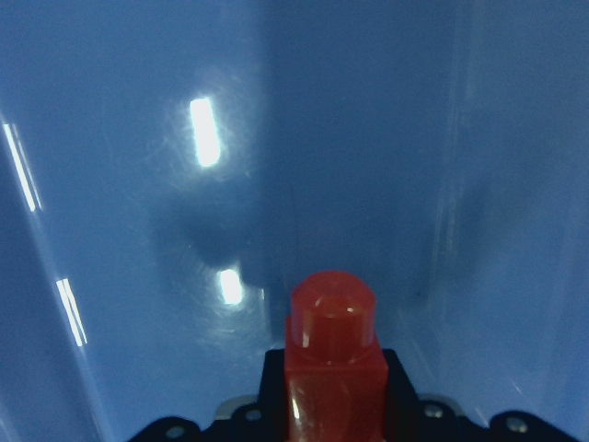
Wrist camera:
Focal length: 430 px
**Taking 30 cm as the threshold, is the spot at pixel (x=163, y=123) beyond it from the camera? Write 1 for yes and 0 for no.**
0

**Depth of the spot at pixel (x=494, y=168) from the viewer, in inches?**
about 5.7 in

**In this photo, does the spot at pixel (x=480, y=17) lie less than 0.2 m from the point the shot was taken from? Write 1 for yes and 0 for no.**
1

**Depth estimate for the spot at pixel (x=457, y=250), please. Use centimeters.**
about 15.6 cm

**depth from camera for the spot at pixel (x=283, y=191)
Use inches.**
about 5.6 in

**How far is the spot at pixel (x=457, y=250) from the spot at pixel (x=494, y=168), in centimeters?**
about 3.1 cm

